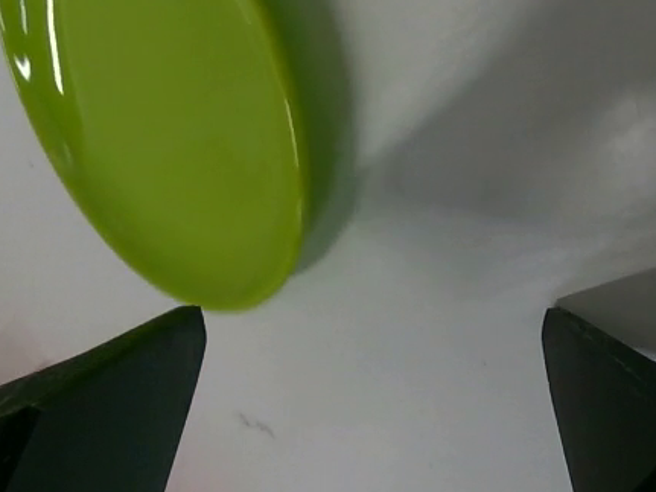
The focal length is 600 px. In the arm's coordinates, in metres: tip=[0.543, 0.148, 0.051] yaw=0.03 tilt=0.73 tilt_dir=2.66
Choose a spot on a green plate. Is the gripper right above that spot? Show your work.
Green plate: pixel (152, 75)
Where the gripper would land: (429, 277)
Gap right in the picture ≈ -0.101 m
Gap up in the picture ≈ 0.042 m
Picture right, in the arm's axes = (cos(yaw), sin(yaw)) = (cos(0.03), sin(0.03)) = (1.000, 0.030)
Picture up, in the arm's axes = (-sin(yaw), cos(yaw)) = (-0.030, 1.000)
Move = gap right × picture right + gap up × picture up = -0.101 × (1.000, 0.030) + 0.042 × (-0.030, 1.000) = (-0.102, 0.039) m
New position = tip + move = (0.543, 0.148) + (-0.102, 0.039) = (0.441, 0.187) m
Length of the move = √((-0.102)² + 0.039²) = 0.109 m
Lined up (within 0.02 m)? 0.109 ≥ 0.02, so no
